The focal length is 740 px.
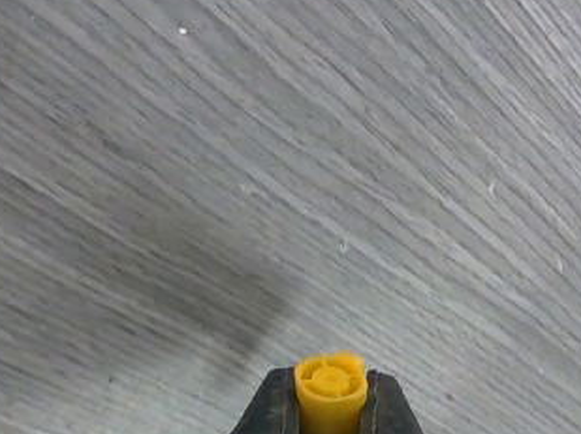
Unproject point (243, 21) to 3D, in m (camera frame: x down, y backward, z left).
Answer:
(-0.037, -0.148, 0.009)

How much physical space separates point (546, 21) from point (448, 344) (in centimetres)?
8.3

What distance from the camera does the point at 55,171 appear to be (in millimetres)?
139

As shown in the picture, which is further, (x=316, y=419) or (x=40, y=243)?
(x=40, y=243)

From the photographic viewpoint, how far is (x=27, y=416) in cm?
14.7

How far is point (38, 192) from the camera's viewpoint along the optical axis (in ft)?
0.455

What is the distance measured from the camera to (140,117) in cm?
14.3

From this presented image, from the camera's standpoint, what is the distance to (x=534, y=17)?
6.92 inches

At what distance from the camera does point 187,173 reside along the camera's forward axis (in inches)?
5.89

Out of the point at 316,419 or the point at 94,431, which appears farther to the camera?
the point at 94,431

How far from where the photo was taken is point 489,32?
0.563 ft

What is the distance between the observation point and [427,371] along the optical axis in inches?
7.40

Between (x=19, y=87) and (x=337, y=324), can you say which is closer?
(x=19, y=87)

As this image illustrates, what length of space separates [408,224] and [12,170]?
0.286ft

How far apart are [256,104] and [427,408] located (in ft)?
0.307

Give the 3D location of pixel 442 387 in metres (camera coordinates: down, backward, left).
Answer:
(0.046, -0.192, -0.041)

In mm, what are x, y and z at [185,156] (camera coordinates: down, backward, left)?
(-11, -149, 20)

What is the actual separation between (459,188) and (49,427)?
107 millimetres

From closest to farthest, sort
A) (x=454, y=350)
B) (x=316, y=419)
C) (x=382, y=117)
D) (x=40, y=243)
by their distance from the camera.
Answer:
1. (x=316, y=419)
2. (x=40, y=243)
3. (x=382, y=117)
4. (x=454, y=350)

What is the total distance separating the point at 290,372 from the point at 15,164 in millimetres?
64

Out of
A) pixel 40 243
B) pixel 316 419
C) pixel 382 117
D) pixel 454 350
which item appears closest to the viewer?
pixel 316 419

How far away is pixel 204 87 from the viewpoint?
14.7 cm

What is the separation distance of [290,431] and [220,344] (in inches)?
2.22
